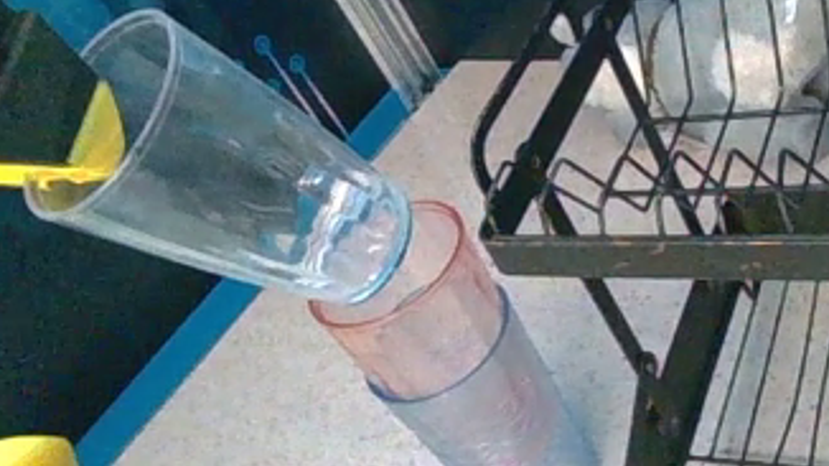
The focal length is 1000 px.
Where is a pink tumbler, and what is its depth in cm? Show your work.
Pixel: (415, 319)
Edge pixels: (405, 427), (528, 333)
Apparent size = sqrt((528 - 405)^2 + (427 - 333)^2) = 155 px
Physical size: about 7.6 cm
Distance from the camera = focal length * physical size / apparent size = 1000 * 7.6 / 155 = 49.0 cm
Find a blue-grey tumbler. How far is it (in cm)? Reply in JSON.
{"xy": [520, 436], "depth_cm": 51.1}
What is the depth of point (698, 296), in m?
0.552
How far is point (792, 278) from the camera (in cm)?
32.0
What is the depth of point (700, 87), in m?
0.703
